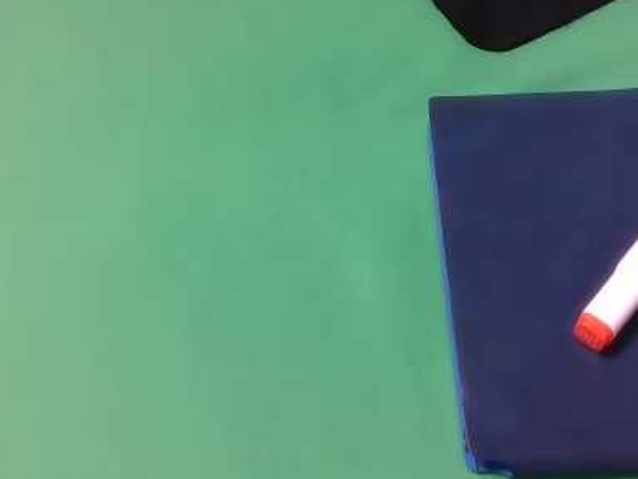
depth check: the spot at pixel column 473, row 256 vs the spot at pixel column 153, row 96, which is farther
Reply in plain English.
The farther one is the spot at pixel column 153, row 96.
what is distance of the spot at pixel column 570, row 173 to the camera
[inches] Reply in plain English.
It's about 15.8 inches away.
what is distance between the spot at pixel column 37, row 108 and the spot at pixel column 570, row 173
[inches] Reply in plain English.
Best guess: 9.1 inches.
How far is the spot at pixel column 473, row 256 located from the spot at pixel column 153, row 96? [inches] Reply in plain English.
I get 6.4 inches.
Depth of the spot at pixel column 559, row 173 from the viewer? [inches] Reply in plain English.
Roughly 15.8 inches from the viewpoint.
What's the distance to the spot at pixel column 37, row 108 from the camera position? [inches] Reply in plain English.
Its depth is about 17.6 inches.
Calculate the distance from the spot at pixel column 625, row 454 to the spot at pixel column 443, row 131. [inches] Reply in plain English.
It's about 5.8 inches.
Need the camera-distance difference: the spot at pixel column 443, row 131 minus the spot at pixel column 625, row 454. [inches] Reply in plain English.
Around 2.7 inches, I think.
